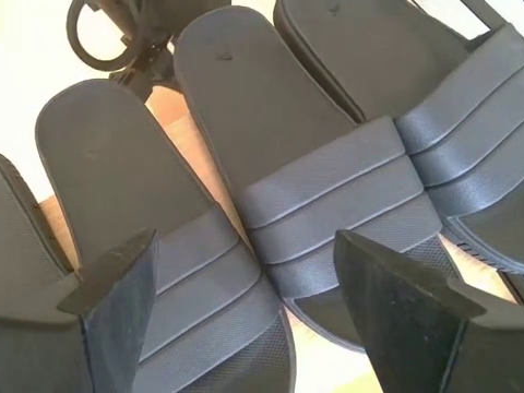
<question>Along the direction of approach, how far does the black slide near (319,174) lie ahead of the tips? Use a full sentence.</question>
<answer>Depth-wise, along the approach, the black slide near (319,174) lies in front of the fingers by 7 centimetres.</answer>
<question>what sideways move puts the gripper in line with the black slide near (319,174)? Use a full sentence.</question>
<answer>Measured sideways from the fingers, the position of the black slide near (319,174) is 4 centimetres right.</answer>
